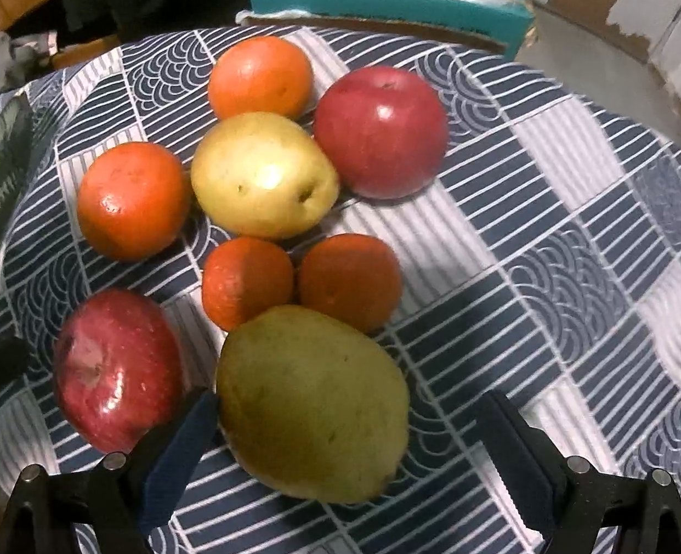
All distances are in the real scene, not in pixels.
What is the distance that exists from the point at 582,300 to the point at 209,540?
0.791 feet

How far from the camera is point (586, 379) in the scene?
0.147 meters

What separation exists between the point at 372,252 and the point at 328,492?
0.309ft

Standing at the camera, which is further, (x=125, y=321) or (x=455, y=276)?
(x=455, y=276)

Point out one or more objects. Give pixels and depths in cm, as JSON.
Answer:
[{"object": "yellow pear", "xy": [262, 174], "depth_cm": 12.8}, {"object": "green pear", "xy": [311, 401], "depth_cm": 9.8}]

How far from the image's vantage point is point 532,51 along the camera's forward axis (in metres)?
0.781

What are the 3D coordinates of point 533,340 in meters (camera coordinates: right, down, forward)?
(0.103, 0.033, 0.158)

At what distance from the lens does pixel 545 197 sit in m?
0.182

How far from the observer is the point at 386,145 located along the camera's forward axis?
5.47 inches

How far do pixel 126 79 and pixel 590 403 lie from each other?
1.350 feet

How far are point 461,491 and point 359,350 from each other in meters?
0.099

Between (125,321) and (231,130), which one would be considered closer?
(125,321)

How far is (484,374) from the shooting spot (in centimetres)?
15.5

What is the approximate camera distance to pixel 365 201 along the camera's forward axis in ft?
0.616

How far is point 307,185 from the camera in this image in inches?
5.31

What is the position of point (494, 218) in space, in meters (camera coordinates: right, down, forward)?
(0.090, -0.036, 0.182)

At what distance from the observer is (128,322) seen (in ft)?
0.364
